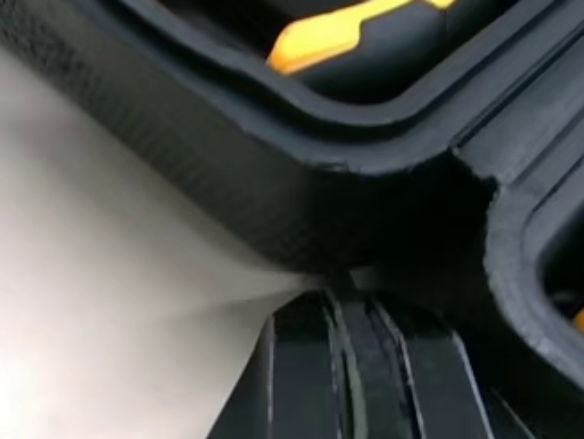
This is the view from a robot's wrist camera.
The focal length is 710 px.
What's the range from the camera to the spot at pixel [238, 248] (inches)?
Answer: 4.1 in
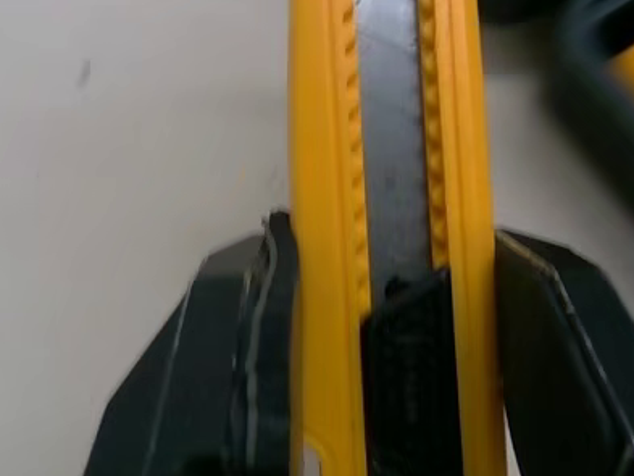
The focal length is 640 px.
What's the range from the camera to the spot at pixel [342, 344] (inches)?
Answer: 3.5 in
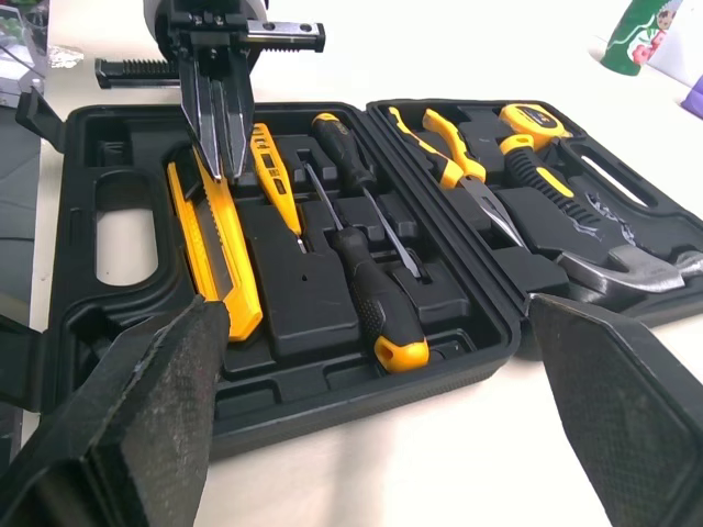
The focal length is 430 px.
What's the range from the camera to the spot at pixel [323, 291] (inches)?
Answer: 8.1 in
